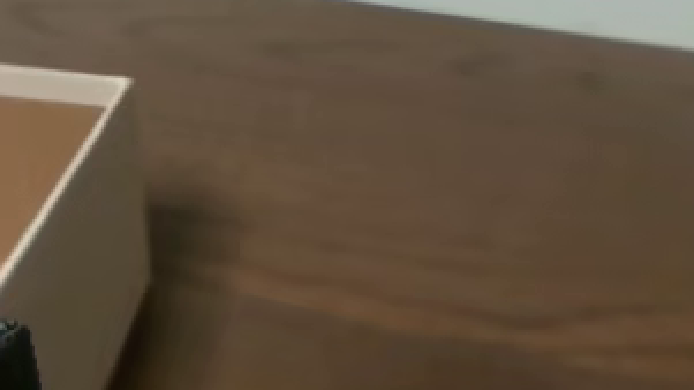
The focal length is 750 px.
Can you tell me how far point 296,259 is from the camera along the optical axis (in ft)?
1.18

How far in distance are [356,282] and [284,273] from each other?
0.03 meters

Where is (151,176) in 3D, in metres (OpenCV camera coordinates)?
(-0.103, -0.010, 0.403)

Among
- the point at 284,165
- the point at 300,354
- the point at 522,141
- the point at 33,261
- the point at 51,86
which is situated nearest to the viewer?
the point at 33,261

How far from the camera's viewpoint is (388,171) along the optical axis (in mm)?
423

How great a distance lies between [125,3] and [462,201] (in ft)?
1.05

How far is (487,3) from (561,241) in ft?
0.88

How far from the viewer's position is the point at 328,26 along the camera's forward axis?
565mm

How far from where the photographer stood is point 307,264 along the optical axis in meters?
0.36

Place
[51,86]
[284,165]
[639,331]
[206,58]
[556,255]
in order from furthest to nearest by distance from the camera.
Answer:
[206,58] > [284,165] > [556,255] > [639,331] > [51,86]

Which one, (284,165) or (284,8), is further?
(284,8)

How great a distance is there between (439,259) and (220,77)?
0.682ft

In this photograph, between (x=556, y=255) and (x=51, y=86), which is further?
(x=556, y=255)

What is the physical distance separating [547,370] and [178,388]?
15.0cm

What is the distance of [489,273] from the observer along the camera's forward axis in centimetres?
36.3

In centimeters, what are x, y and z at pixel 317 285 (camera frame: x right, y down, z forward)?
(-1.3, 4.0, 35.0)

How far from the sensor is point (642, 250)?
1.267 ft

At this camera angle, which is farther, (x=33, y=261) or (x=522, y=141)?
(x=522, y=141)

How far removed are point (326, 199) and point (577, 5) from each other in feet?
1.00

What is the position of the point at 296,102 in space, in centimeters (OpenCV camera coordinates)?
(-3.2, -5.9, 47.5)

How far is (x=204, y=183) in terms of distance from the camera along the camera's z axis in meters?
0.40

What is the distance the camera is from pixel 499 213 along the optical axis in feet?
1.32

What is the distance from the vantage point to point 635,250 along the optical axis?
0.39 meters
